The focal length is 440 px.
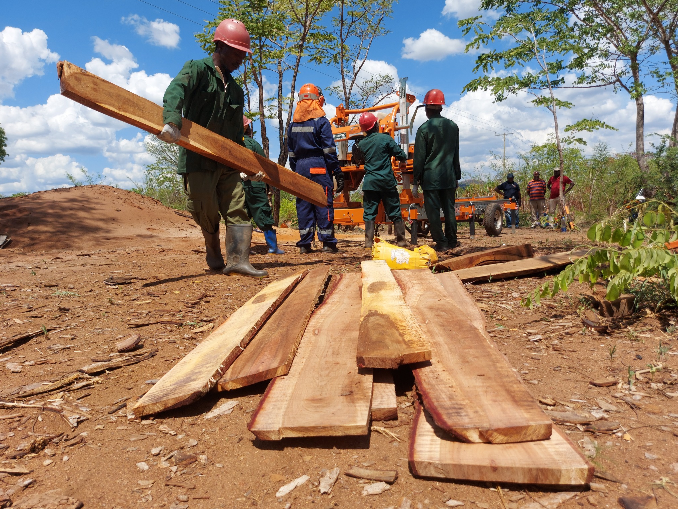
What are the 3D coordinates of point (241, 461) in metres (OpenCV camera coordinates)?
(-0.33, 0.70, 1.48)

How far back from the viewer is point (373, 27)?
56.0 ft

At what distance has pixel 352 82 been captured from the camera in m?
17.3

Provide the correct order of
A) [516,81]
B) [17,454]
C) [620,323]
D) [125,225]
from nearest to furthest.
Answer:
[17,454] → [620,323] → [125,225] → [516,81]

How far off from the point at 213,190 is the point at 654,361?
140 inches

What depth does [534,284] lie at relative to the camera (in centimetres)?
378

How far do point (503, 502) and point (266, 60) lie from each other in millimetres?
11872

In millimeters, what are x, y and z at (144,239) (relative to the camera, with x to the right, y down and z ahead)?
(-3599, -275, 8096)

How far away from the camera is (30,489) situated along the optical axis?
1.34 metres

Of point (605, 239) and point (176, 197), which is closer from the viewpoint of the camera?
point (605, 239)

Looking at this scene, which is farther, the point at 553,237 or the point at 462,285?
the point at 553,237

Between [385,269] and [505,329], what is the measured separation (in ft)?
3.15

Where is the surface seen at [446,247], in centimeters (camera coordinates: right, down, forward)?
(148, -9, 605)

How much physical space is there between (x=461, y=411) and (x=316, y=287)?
6.02ft

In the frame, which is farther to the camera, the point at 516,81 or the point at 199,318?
the point at 516,81

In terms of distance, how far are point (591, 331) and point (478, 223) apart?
8959 millimetres

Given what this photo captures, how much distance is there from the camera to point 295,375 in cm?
183

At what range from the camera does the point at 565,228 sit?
1163 cm

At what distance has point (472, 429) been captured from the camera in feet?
4.31

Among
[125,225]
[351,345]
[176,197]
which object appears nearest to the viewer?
[351,345]

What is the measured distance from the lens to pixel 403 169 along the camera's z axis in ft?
25.6

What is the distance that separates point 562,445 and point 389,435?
0.56 meters

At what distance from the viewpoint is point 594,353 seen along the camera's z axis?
2202mm
